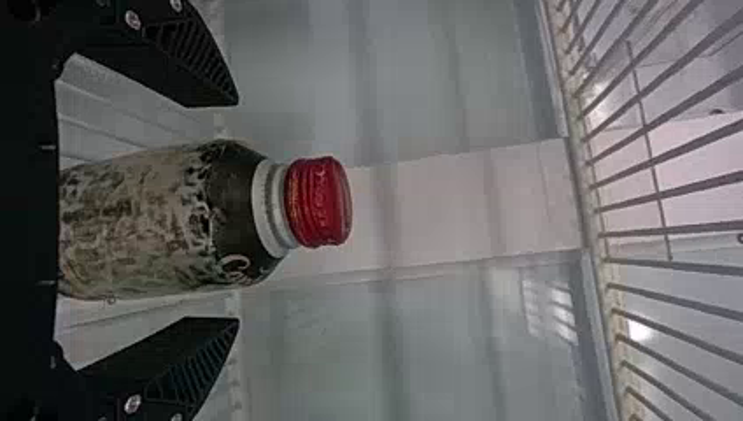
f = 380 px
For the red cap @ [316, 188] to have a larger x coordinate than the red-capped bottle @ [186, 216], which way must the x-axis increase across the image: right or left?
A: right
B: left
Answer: A
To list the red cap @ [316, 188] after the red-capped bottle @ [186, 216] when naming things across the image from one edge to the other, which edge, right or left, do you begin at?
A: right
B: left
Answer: B
